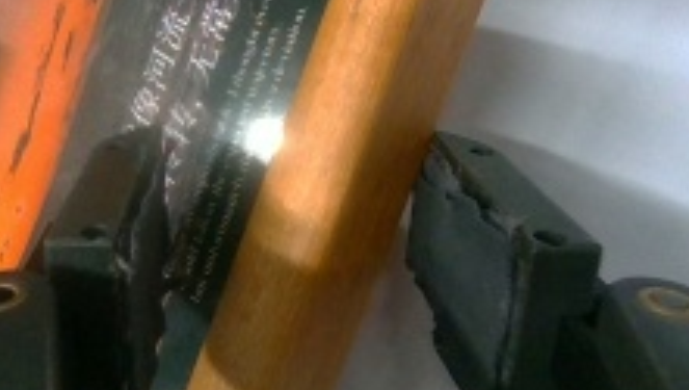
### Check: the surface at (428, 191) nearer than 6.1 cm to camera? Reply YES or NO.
NO

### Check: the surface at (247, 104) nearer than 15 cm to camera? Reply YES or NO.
YES

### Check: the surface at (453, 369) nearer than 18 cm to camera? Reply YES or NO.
YES

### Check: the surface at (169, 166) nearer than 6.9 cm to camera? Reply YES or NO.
NO

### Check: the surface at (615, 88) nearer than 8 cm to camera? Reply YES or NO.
NO

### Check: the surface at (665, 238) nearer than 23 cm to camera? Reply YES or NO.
YES

